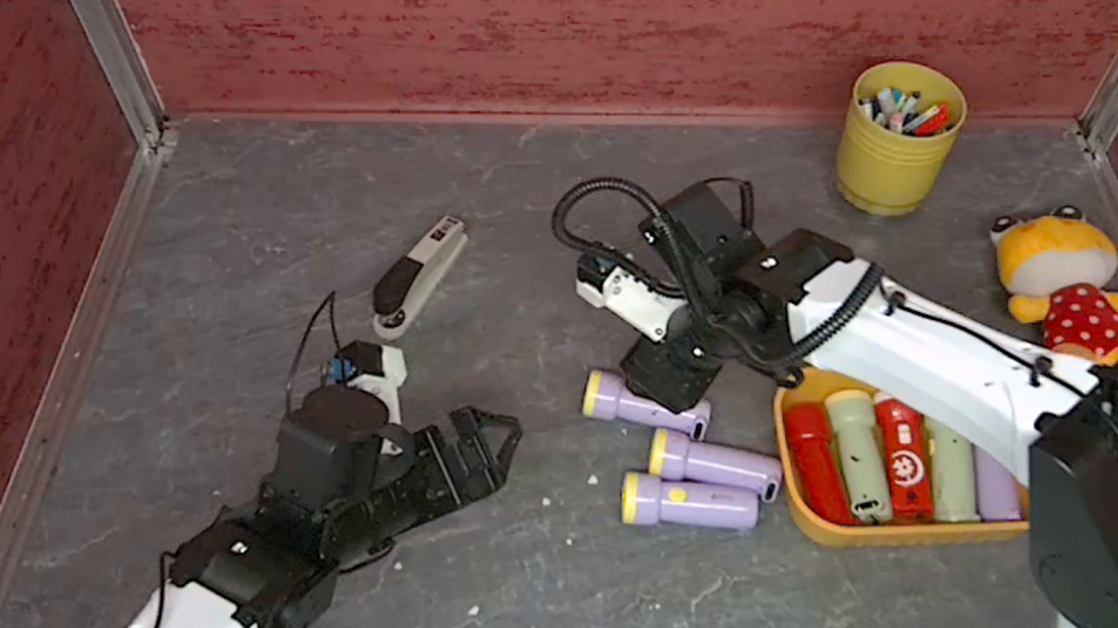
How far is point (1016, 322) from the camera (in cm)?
102.7
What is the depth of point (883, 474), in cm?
91.3
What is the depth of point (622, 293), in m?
0.83
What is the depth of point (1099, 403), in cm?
52.2
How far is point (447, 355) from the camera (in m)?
1.02
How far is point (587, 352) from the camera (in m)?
1.03
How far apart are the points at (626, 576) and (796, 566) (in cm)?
15.3
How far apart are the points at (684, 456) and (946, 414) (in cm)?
38.2
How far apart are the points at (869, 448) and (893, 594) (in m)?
0.13
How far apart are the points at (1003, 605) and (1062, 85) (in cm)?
65.0
